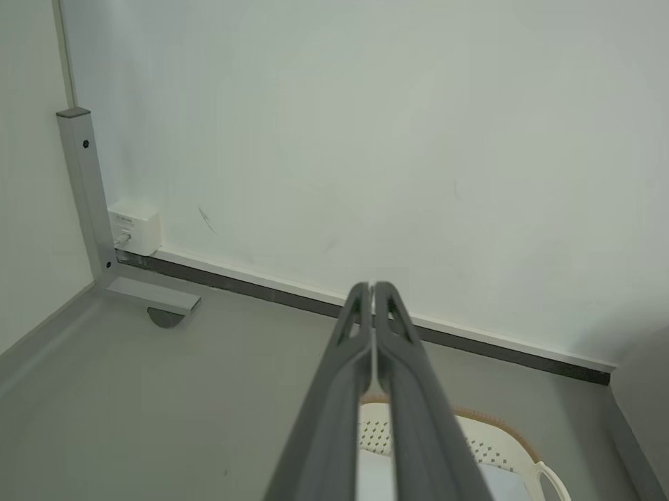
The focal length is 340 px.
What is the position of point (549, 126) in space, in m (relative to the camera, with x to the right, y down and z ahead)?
(0.348, -0.201, 0.525)

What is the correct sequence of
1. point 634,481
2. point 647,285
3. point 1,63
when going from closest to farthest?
point 1,63 < point 634,481 < point 647,285

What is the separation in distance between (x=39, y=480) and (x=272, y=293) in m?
0.475

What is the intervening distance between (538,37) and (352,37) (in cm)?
27.3

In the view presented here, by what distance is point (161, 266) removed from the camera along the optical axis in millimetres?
797

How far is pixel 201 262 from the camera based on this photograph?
0.780 m

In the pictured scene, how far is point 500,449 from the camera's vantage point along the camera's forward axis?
459 mm

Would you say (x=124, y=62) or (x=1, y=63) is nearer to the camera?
(x=1, y=63)

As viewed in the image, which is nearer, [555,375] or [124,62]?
[124,62]

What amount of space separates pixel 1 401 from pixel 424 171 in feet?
2.509

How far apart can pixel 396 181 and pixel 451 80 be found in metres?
0.183

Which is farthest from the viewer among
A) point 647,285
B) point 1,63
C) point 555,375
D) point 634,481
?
point 555,375

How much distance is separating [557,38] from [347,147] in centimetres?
35.5

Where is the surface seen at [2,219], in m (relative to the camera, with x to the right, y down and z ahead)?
(-0.424, -0.040, 0.453)

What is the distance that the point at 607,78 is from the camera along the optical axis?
1.564ft

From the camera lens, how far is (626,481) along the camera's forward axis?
54.2 cm

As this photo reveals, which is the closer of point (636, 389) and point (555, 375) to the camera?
point (636, 389)

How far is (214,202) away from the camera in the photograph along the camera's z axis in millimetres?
712

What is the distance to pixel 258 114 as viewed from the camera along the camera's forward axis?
60.9 centimetres

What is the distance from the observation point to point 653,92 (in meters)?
0.470

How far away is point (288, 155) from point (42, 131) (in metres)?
0.346

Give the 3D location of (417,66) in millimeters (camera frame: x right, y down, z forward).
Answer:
(129, -285, 525)

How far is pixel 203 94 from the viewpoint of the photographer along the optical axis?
0.610m
